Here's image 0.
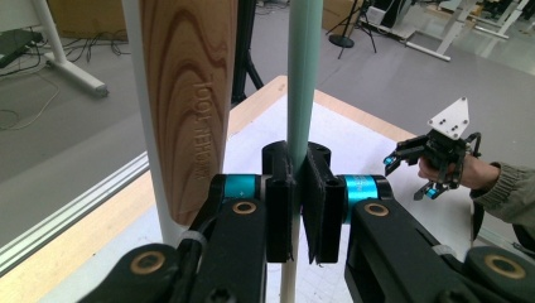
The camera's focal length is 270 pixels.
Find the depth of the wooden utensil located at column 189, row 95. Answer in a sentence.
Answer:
The wooden utensil located at column 189, row 95 sits 0.071 m from the camera.
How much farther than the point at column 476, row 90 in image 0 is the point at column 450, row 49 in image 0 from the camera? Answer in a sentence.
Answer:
With the point at column 476, row 90 in image 0 set to zero depth, the point at column 450, row 49 in image 0 sits at 0.681 m.
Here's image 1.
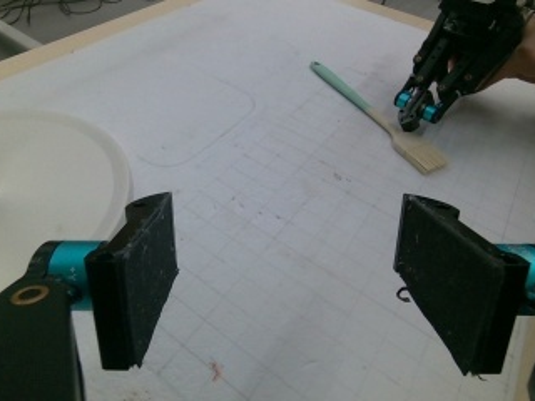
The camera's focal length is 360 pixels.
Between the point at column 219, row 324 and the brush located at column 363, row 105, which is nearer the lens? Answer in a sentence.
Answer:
Comparing how far the brush located at column 363, row 105 and the point at column 219, row 324 are from the camera, the nearer is the point at column 219, row 324.
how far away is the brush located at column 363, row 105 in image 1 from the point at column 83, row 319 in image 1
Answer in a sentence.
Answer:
The point at column 83, row 319 in image 1 and the brush located at column 363, row 105 in image 1 are 0.330 m apart.
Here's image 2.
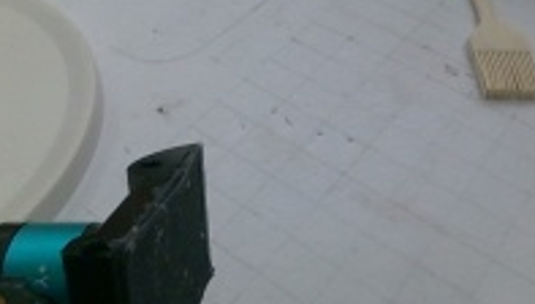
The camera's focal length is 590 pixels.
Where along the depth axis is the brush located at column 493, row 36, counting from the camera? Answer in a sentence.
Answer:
Seen from the camera, the brush located at column 493, row 36 lies at a depth of 0.311 m.
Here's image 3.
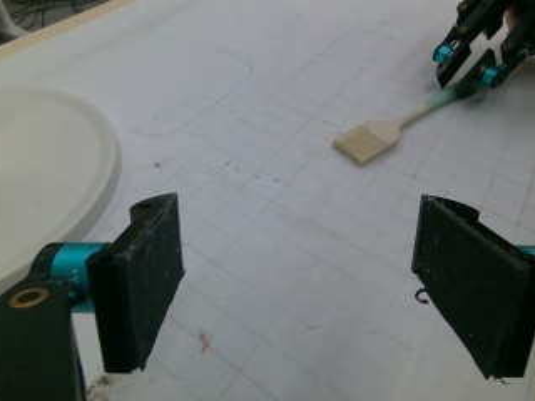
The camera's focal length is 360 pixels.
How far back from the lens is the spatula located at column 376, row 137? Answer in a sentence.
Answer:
In camera coordinates, the spatula located at column 376, row 137 has a depth of 0.288 m.
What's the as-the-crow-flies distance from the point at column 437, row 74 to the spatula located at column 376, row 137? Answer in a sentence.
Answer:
Going straight from the point at column 437, row 74 to the spatula located at column 376, row 137 covers 0.102 m.
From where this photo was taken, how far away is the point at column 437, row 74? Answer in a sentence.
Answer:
The depth of the point at column 437, row 74 is 0.329 m.
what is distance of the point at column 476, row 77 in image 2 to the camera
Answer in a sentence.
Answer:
Along the camera's viewing axis, the point at column 476, row 77 in image 2 is 0.292 m out.
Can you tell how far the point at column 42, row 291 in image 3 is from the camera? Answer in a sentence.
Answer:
Looking through the camera, the point at column 42, row 291 in image 3 is about 0.066 m away.
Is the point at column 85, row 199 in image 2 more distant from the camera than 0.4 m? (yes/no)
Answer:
no
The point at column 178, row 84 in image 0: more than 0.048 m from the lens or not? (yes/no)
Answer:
yes
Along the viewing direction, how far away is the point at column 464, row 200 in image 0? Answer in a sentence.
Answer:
Along the camera's viewing axis, the point at column 464, row 200 in image 0 is 0.594 m out.
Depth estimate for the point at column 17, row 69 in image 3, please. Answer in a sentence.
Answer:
The distance from the camera to the point at column 17, row 69 in image 3 comes out to 0.347 m.
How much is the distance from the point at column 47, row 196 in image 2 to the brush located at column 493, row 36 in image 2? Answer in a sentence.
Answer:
The point at column 47, row 196 in image 2 and the brush located at column 493, row 36 in image 2 are 0.235 m apart.
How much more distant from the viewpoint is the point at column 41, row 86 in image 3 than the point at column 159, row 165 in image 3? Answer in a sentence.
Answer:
From the viewpoint, the point at column 41, row 86 in image 3 is farther than the point at column 159, row 165 in image 3 by approximately 0.064 m.
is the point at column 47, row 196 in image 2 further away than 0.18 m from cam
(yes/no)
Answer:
yes
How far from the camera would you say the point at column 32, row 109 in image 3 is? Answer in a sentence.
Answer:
The distance from the camera to the point at column 32, row 109 in image 3 comes out to 0.290 m.
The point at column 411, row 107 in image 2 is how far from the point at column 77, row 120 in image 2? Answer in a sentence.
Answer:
The point at column 77, row 120 in image 2 and the point at column 411, row 107 in image 2 are 0.152 m apart.
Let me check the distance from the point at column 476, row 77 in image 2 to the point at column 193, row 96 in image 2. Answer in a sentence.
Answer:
The distance from the point at column 476, row 77 in image 2 to the point at column 193, row 96 in image 2 is 0.142 m.
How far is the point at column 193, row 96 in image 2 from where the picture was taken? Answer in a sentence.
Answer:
The camera sees the point at column 193, row 96 in image 2 at a depth of 0.285 m.
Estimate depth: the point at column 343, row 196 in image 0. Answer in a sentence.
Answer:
Seen from the camera, the point at column 343, row 196 in image 0 lies at a depth of 0.079 m.
